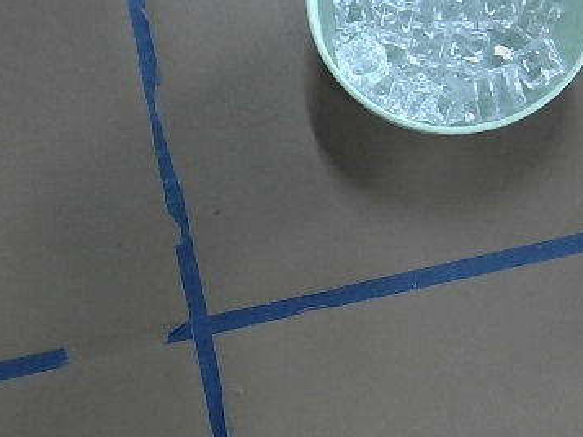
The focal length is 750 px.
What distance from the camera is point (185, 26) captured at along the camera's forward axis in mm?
414

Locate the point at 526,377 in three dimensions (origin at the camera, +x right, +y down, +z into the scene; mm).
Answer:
(120, 81, 384)

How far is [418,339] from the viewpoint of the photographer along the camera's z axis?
38.8 centimetres

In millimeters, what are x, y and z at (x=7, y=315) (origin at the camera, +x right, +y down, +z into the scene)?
(-151, 52, 397)

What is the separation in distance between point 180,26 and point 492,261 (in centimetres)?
20.9

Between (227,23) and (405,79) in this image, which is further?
(227,23)

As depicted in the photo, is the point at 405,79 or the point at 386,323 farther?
the point at 386,323

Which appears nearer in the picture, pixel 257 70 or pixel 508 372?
pixel 508 372

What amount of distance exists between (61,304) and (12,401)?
57 millimetres

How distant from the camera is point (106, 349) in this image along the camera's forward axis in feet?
1.290

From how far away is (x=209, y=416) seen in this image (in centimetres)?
38.7

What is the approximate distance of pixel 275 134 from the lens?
405mm

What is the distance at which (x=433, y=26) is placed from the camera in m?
0.373

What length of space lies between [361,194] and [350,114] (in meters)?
0.044

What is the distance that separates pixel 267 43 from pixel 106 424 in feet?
0.721

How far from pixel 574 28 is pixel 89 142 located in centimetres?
25.1

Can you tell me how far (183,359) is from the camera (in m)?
0.391

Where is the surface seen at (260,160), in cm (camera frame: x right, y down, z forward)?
(-1.7, -3.1, 40.3)

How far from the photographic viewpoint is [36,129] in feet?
1.343

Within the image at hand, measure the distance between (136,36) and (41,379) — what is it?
19.1 centimetres

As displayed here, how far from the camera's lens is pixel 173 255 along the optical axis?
0.398 metres
